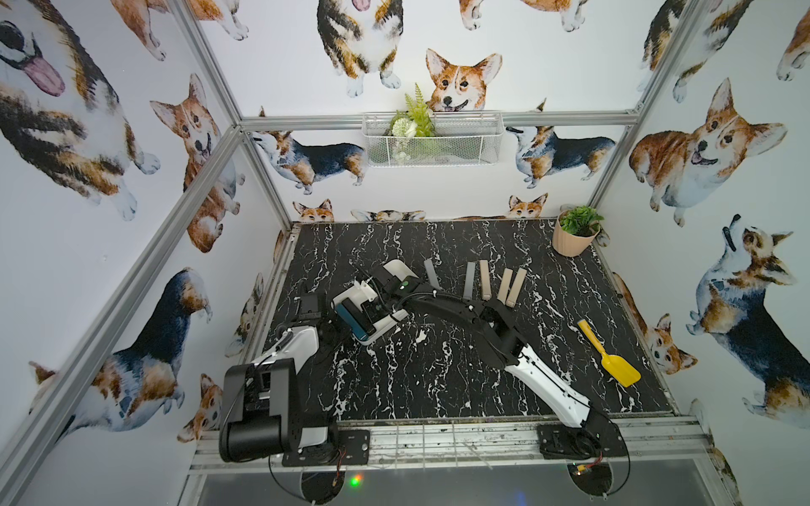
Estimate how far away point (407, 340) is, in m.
0.93
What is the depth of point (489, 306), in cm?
65.1
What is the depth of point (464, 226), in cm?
123.6
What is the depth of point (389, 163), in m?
0.92
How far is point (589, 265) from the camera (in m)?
1.11
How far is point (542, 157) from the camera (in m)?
1.08
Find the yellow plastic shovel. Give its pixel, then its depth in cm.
(614, 363), 88.1 cm
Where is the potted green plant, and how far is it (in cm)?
(576, 228), 103.2 cm
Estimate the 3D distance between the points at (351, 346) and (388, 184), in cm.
57.7
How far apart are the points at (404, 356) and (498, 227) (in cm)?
61.8
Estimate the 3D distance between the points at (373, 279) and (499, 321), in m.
0.33
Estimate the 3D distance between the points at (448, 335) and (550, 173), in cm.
67.9
